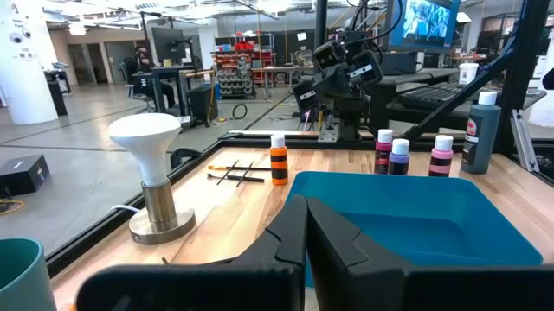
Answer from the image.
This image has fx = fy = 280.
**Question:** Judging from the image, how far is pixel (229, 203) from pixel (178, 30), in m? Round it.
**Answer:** 4.24 m.

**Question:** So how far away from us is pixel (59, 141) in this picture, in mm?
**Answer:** 3277 mm.

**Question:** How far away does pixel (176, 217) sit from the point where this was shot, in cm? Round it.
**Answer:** 43 cm.

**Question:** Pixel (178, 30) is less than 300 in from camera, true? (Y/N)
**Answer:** Y.

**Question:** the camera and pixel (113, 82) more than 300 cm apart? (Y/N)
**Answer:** Y.

